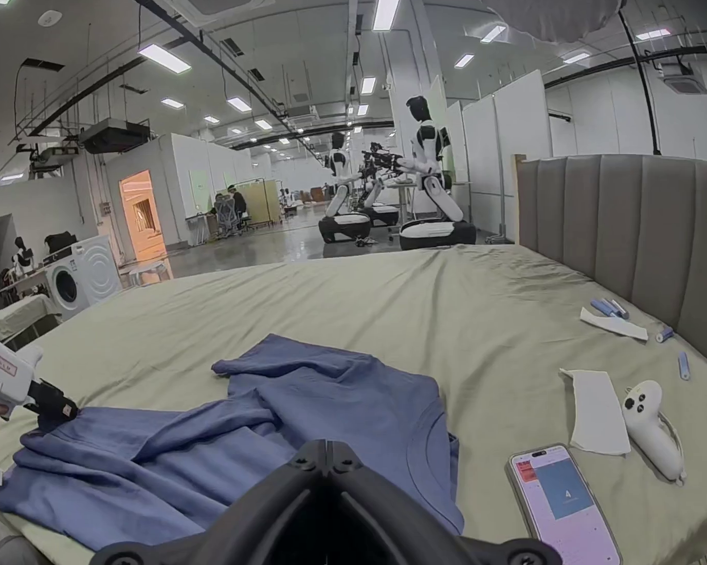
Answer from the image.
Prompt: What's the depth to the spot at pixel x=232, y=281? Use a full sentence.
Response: In this image, the depth of the spot at pixel x=232, y=281 is roughly 3.2 ft.

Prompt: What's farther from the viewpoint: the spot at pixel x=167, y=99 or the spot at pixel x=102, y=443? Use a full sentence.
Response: Between the spot at pixel x=167, y=99 and the spot at pixel x=102, y=443, the object deeper in the scene is the spot at pixel x=167, y=99.

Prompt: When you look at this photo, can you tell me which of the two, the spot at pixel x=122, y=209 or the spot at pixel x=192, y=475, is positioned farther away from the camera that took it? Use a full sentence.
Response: Of the spot at pixel x=122, y=209 and the spot at pixel x=192, y=475, the camera is farther from the spot at pixel x=122, y=209.

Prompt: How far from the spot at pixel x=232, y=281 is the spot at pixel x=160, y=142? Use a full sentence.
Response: A straight line from the spot at pixel x=160, y=142 to the spot at pixel x=232, y=281 would be 25.3 ft long.

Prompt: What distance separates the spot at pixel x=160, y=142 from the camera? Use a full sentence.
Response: The camera sees the spot at pixel x=160, y=142 at a depth of 19.7 ft.

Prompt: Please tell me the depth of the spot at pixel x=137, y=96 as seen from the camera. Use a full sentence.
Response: Measured from the camera, the spot at pixel x=137, y=96 is 18.1 ft away.

